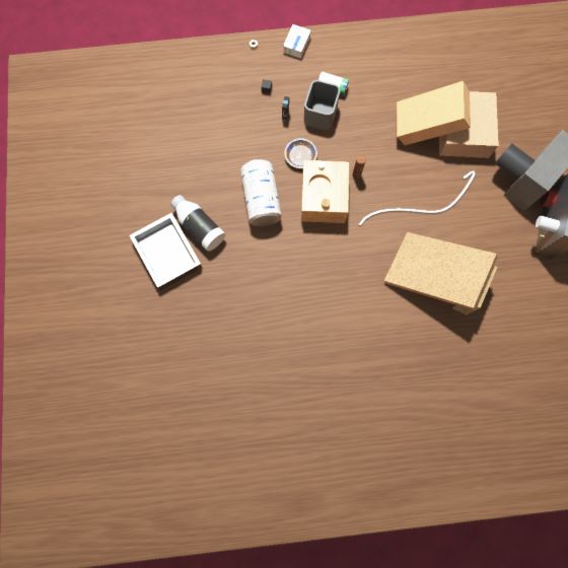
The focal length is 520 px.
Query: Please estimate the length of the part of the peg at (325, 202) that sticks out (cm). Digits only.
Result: 1.1
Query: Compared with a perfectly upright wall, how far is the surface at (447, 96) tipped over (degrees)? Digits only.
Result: 54
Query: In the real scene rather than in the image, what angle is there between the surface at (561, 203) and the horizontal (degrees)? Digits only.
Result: 90
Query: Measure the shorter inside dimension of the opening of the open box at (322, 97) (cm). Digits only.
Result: 5.6
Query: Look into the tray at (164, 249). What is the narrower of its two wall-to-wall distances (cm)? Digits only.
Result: 8.2
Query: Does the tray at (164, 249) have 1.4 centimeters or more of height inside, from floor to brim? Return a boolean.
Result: True
